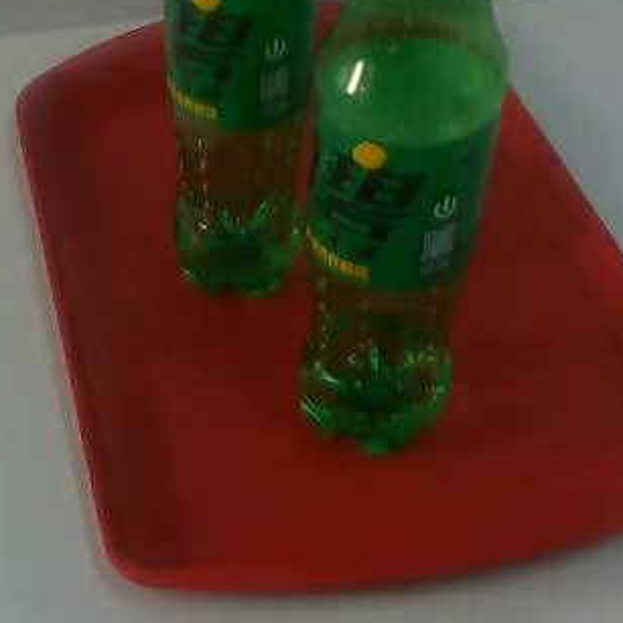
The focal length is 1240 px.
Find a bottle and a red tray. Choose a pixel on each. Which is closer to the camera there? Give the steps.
Bottle: pixel (412, 74), depth ≈ 38.3 cm
Red tray: pixel (583, 429), depth ≈ 51.5 cm
Comparison: 38.3 < 51.5
Closer to the camera: bottle
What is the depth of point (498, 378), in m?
0.535
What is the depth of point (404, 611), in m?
0.465
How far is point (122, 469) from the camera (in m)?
0.506
